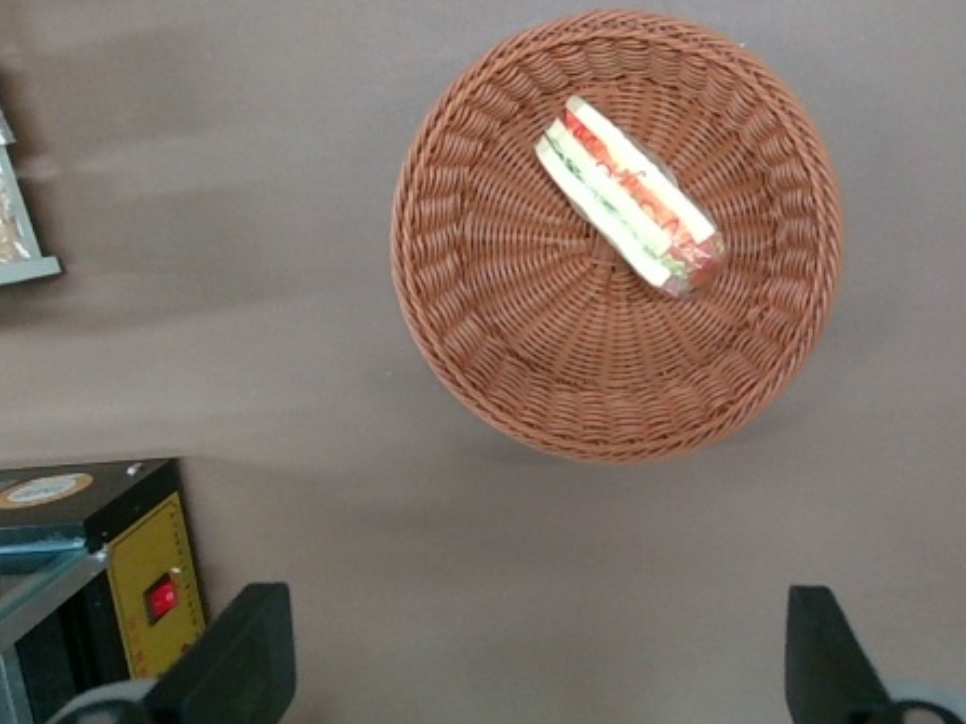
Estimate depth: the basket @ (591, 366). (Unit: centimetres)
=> 60.3 centimetres.
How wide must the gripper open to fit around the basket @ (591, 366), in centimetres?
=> 29.0 centimetres.
